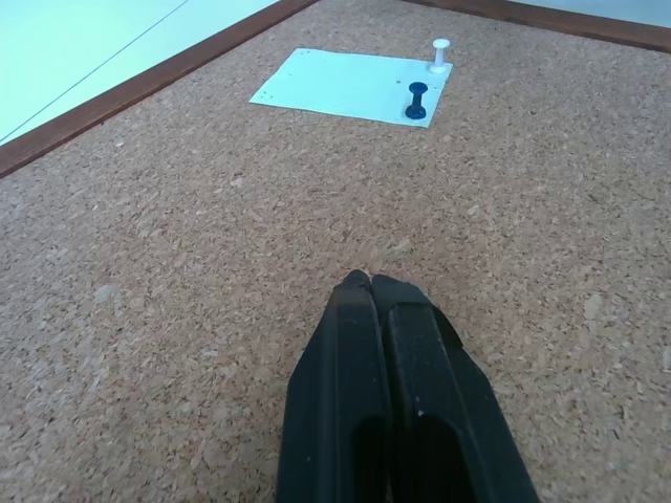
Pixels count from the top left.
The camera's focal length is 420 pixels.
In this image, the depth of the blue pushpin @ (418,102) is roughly 15.4cm.
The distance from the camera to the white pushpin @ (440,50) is 17.1cm.
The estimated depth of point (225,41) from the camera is 21.1cm.
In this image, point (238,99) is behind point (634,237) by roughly 6.2cm.
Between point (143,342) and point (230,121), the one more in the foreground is point (143,342).
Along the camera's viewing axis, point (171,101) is 17.9cm out.
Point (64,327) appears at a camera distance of 10.9cm.
